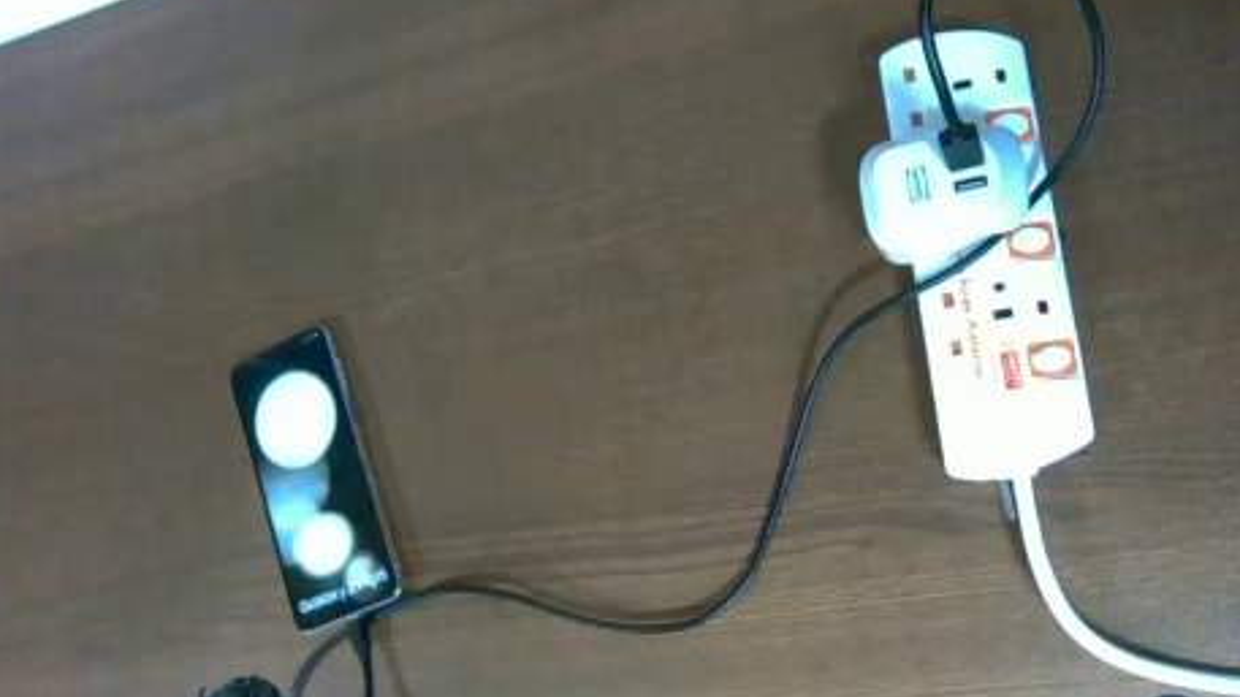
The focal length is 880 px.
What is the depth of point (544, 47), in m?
0.495
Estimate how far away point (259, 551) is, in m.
0.515
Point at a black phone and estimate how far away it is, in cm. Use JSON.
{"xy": [288, 383], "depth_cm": 50.7}
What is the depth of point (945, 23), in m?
0.438
